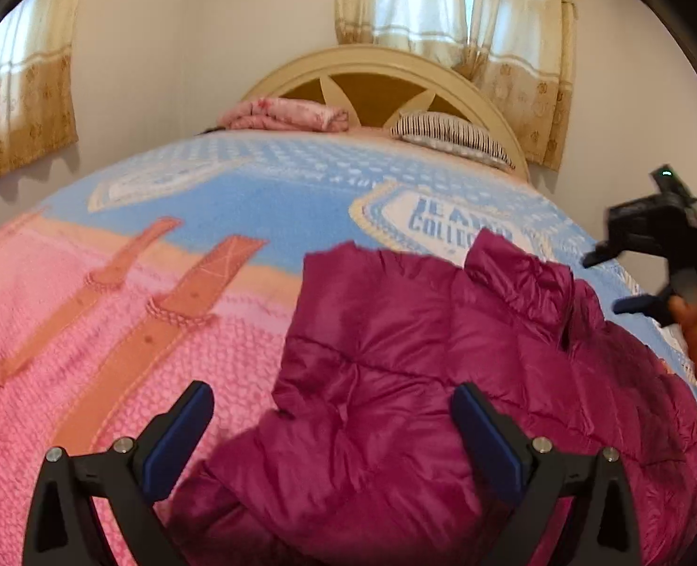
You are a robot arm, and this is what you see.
> the depth at the surface at 512,289? Use cm.
22 cm.
> Need the closer of the surface at 551,334 and the surface at 449,236 to the camera.
The surface at 551,334.
> So how far away from us is the surface at 507,222 in this picture? Use cm.
46 cm.
> Say which is more distant from the camera: the surface at 315,440 or the surface at 96,376.
The surface at 96,376.
